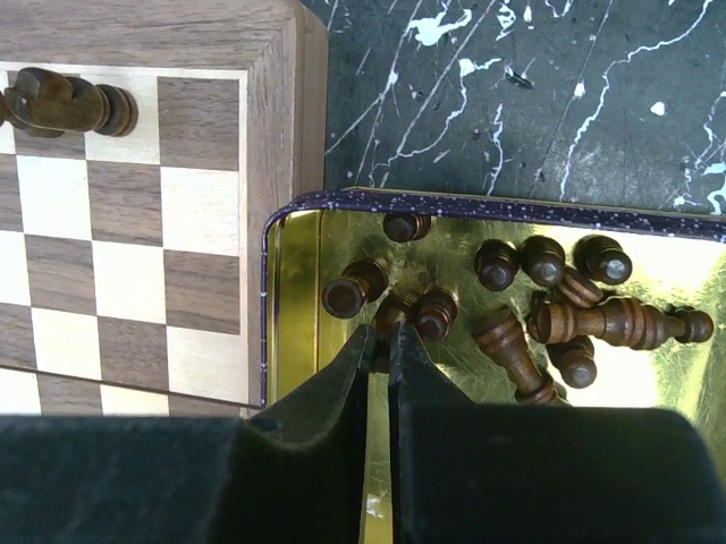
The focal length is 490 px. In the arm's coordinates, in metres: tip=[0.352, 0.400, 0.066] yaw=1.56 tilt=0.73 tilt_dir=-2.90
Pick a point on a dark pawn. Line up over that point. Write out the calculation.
Dark pawn: at (497, 257)
Spot straight below the gripper: (403, 313)
Gap right in the image ≈ 0.033 m
Gap up in the image ≈ 0.021 m
Image right, in the arm's axes = (cos(yaw), sin(yaw)) = (cos(1.56), sin(1.56)) = (0.011, 1.000)
Image up, in the arm's axes = (-sin(yaw), cos(yaw)) = (-1.000, 0.011)
Move = gap right × image right + gap up × image up = 0.033 × (0.011, 1.000) + 0.021 × (-1.000, 0.011) = (-0.021, 0.033) m
Goal = tip + move = (0.352, 0.400) + (-0.021, 0.033) = (0.331, 0.433) m
Length of the move = √((-0.021)² + 0.033²) = 0.039 m
Lined up before moving (within 0.02 m)? 0.039 ≥ 0.02, so no
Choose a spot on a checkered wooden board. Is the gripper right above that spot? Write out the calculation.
Checkered wooden board: at (89, 244)
Spot straight below the gripper: (403, 313)
Gap right in the image ≈ -0.120 m
Gap up in the image ≈ 0.024 m
Image right, in the arm's axes = (cos(yaw), sin(yaw)) = (cos(1.56), sin(1.56)) = (0.011, 1.000)
Image up, in the arm's axes = (-sin(yaw), cos(yaw)) = (-1.000, 0.011)
Move = gap right × image right + gap up × image up = -0.120 × (0.011, 1.000) + 0.024 × (-1.000, 0.011) = (-0.025, -0.120) m
Goal = tip + move = (0.352, 0.400) + (-0.025, -0.120) = (0.327, 0.280) m
Length of the move = √((-0.025)² + (-0.120)²) = 0.123 m
Lined up (within 0.02 m)? 0.123 ≥ 0.02, so no
